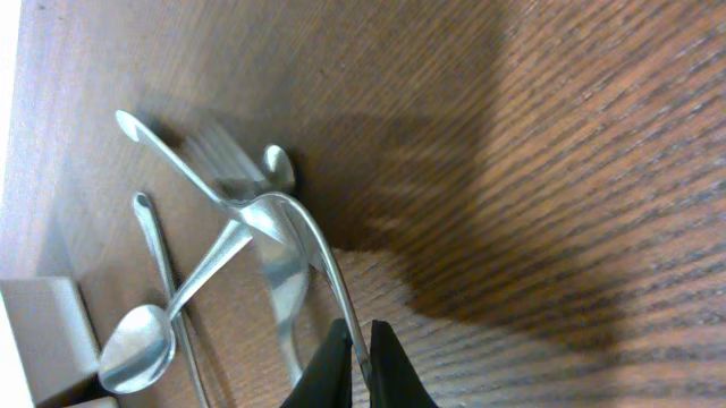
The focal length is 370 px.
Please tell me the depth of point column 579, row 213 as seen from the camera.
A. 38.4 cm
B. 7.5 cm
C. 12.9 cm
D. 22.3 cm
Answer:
B
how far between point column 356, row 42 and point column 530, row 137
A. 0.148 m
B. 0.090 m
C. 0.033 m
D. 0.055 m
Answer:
D
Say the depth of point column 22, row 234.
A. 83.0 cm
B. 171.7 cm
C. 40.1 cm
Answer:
C
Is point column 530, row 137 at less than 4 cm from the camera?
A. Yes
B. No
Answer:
B
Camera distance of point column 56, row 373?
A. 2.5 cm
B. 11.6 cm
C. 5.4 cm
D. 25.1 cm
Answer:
D
